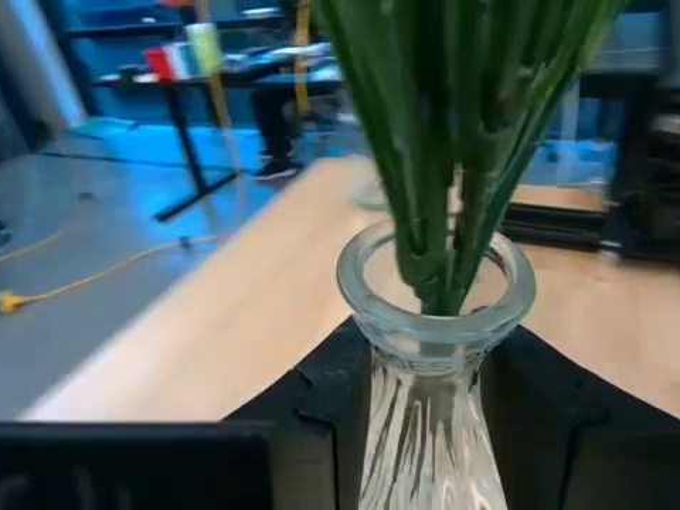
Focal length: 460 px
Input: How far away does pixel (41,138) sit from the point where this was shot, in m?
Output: Depth: 3.924 m.
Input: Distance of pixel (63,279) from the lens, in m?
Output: It's roughly 2.418 m from the lens.
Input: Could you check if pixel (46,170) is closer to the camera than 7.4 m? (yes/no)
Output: Yes.
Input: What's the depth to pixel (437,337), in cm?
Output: Its depth is about 7.8 cm.
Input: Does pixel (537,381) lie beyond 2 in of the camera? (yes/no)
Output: Yes.
